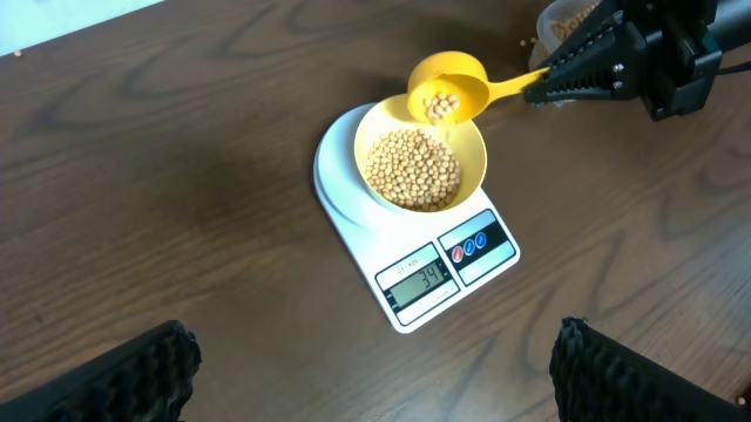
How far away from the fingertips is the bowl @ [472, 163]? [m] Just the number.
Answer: 0.292
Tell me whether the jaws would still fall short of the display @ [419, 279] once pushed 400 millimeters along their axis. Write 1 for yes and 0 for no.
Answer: 0
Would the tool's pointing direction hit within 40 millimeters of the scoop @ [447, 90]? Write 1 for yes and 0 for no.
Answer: 0
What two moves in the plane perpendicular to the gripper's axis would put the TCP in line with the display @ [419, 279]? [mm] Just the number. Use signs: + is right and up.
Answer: (40, -147)
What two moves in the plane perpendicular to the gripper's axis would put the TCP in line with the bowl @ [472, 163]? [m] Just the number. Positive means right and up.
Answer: (0.089, -0.046)
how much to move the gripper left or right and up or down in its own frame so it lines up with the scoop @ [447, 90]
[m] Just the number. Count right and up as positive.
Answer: (0.055, 0.026)
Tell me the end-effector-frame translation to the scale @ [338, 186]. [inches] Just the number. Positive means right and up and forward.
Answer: (-1.5, -2.7, 10.6)
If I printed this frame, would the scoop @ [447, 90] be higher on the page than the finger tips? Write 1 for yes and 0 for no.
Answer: 1
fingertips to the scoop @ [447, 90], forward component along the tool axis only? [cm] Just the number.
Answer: 23.9
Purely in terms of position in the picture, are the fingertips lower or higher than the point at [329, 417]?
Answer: higher
